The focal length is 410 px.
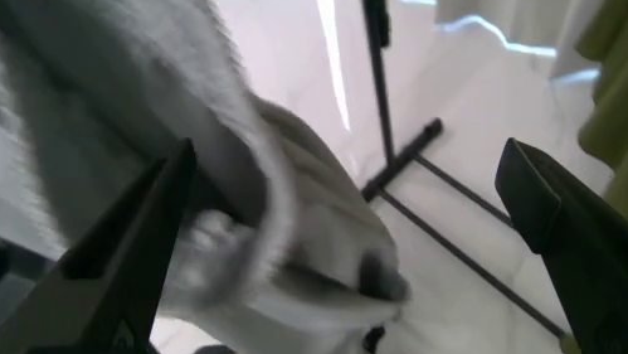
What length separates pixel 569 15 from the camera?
1057mm

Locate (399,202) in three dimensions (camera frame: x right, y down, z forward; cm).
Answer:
(22.8, 6.6, 107.8)

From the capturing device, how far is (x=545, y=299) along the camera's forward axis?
88.8 cm

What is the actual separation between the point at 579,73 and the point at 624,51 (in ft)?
2.506

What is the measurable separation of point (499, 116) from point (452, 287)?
0.511 meters

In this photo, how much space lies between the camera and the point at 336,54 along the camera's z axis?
4.581 ft

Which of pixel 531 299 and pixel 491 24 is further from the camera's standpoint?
pixel 491 24

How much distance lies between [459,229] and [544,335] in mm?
283

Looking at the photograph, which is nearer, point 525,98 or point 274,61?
point 525,98

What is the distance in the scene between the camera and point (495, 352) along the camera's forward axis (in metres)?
0.866

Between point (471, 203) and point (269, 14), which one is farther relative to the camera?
point (269, 14)

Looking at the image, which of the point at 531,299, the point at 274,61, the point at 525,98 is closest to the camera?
the point at 531,299

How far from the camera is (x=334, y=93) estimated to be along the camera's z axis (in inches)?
51.79

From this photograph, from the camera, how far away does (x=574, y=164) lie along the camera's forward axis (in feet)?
3.359

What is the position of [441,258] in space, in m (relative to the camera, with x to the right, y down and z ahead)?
(0.308, 0.197, 0.985)

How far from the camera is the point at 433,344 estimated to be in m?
0.903

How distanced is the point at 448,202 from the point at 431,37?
61.0cm

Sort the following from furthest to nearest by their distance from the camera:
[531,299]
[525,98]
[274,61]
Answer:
[274,61] > [525,98] > [531,299]

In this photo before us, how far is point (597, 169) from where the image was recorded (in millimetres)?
1001

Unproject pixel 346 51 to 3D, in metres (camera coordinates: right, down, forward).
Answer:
(0.115, -0.437, 1.395)

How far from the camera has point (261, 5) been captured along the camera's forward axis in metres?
1.626

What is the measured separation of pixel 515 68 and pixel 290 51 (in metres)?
0.751

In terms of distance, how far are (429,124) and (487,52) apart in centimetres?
35.4
